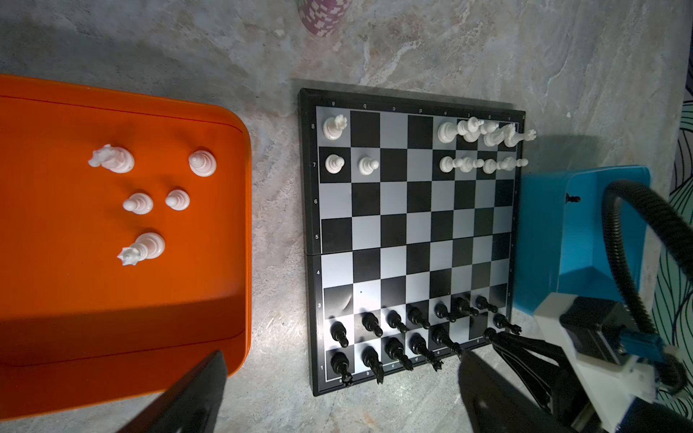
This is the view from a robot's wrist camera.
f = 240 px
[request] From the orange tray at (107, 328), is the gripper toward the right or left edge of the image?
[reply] right
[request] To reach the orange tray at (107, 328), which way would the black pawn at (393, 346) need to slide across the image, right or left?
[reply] left
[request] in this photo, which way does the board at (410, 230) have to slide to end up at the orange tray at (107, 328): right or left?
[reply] left
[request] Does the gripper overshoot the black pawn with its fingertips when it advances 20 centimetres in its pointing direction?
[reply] yes
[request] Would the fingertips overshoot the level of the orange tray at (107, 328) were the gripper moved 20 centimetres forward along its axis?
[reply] yes
